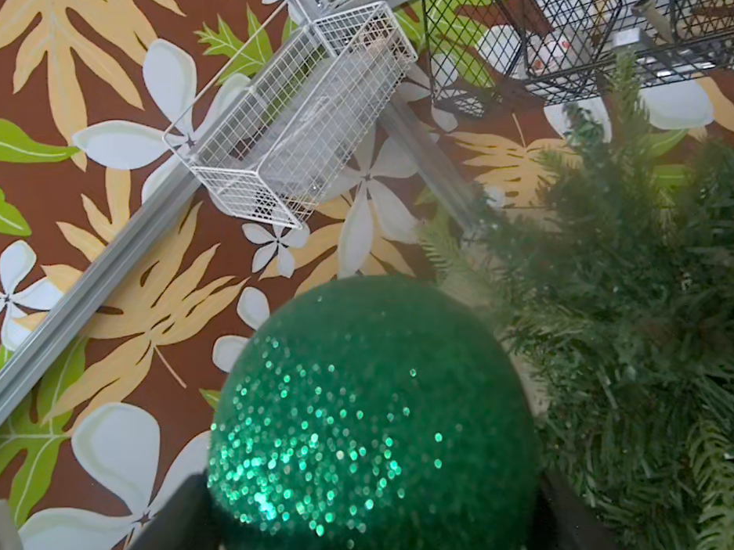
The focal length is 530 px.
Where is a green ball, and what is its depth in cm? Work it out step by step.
Location: (374, 445)
Edge pixels: (216, 513), (532, 421)
Size in pixels = √((532 - 216)² + (513 - 421)²) = 329 px
Real size ≈ 5.2 cm
Distance from the camera = focal length · real size / size in pixels = 530 · 5.2 / 329 = 8.4 cm
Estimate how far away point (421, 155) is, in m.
0.859
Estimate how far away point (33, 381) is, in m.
0.523
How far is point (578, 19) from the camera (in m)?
0.541
